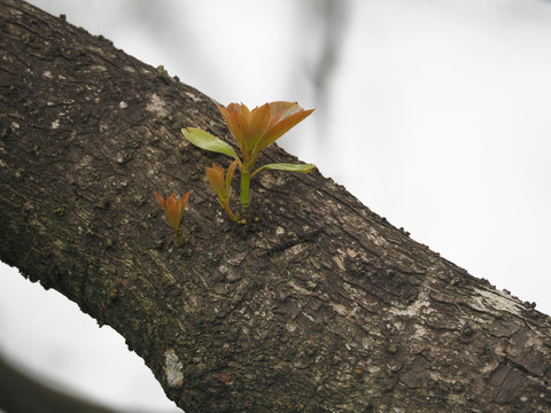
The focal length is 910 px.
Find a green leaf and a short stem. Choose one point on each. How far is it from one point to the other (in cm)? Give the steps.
Green leaf: pixel (287, 168), depth ~ 38.0 cm
Short stem: pixel (245, 188), depth ~ 38.0 cm
Difference across the image ~ 2.0 cm
Depth difference = 38.0 - 38.0 = 0.0 cm
Straight-line distance = sqrt(difference across the image**2 + depth difference**2) = sqrt(2.0**2 + 0.0**2) = 2.0 cm
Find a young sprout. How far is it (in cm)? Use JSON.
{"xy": [251, 138], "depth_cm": 37.2}
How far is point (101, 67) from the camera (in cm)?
41.6
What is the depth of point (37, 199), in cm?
39.3
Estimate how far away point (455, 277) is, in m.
0.385
